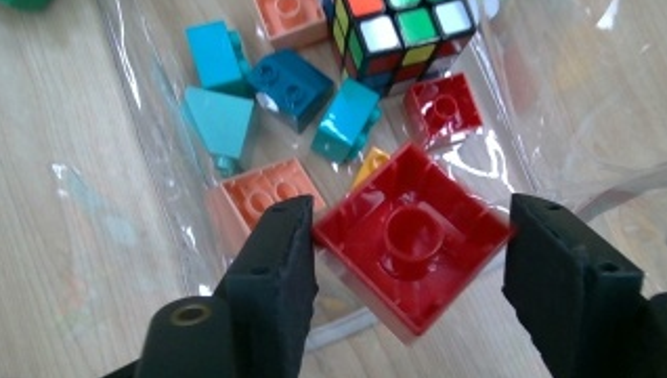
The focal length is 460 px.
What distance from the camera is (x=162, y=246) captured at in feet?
0.77

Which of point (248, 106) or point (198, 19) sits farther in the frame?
point (198, 19)

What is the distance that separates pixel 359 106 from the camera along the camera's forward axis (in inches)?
8.72

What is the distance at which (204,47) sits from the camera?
223 mm

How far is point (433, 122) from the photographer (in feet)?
0.80

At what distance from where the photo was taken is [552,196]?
25.5 cm

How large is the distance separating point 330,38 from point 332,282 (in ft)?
0.43

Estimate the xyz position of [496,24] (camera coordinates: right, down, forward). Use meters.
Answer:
(0.099, -0.101, 0.272)

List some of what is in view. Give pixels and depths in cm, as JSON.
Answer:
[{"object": "colour-puzzle cube", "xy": [397, 3], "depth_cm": 20.6}, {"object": "smaller red brick", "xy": [441, 108], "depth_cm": 24.4}]

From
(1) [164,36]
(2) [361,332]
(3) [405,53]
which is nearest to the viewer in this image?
(3) [405,53]

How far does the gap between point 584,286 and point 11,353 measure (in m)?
0.25

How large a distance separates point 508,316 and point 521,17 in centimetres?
18.0

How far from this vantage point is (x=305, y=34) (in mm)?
241

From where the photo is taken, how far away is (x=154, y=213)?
23.7cm

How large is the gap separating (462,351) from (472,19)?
0.545 feet

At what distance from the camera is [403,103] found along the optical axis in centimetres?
25.6

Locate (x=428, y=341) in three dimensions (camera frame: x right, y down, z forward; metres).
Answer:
(0.050, 0.080, 0.234)

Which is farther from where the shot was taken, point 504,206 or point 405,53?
point 504,206
